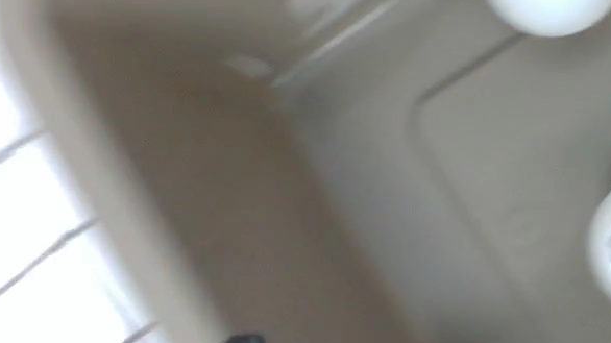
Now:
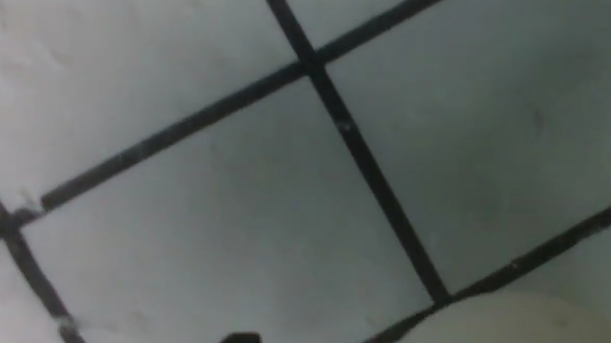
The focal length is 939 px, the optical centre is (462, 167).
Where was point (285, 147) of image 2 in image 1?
out of view
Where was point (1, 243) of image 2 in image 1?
out of view
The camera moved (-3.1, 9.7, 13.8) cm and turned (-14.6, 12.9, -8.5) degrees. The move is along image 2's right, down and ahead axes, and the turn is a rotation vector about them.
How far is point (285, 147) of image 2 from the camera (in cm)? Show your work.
Match in image 1: out of view, so can't triangulate
Depth by eye ≈ 13.1 cm
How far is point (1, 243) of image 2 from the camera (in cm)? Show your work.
Match in image 1: out of view, so can't triangulate
Depth by eye ≈ 13.0 cm
